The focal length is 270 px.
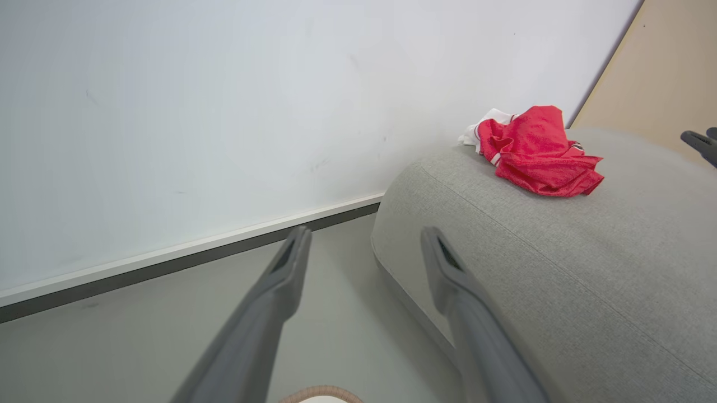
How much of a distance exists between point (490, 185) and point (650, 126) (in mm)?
1298

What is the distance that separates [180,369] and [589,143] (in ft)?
3.175

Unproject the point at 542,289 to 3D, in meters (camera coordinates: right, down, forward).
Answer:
(0.229, 0.096, 0.335)

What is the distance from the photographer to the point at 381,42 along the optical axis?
561mm

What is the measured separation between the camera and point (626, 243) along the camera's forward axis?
342 millimetres

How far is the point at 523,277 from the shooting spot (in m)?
0.350

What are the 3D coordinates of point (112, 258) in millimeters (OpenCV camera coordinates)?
(-471, 89, 505)

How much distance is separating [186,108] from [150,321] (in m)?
0.401

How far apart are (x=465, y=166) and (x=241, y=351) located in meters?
0.470

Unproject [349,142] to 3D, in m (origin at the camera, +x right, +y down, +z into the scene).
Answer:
(-0.022, -0.173, 0.670)

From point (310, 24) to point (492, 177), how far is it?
40.5cm

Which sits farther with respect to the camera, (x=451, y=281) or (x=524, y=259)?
(x=524, y=259)

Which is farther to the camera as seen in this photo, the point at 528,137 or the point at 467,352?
the point at 528,137

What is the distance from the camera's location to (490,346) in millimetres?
62

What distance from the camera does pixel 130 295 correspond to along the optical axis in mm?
537

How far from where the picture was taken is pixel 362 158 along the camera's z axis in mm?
727

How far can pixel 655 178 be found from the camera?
48.6 centimetres

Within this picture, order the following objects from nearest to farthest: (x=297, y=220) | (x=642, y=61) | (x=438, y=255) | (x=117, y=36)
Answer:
(x=438, y=255) < (x=117, y=36) < (x=297, y=220) < (x=642, y=61)

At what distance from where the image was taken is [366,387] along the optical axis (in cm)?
48.8

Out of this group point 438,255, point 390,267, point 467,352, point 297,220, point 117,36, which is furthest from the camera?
point 297,220

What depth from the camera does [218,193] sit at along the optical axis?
554 millimetres

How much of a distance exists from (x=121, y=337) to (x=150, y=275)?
0.429ft

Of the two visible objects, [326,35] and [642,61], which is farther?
[642,61]
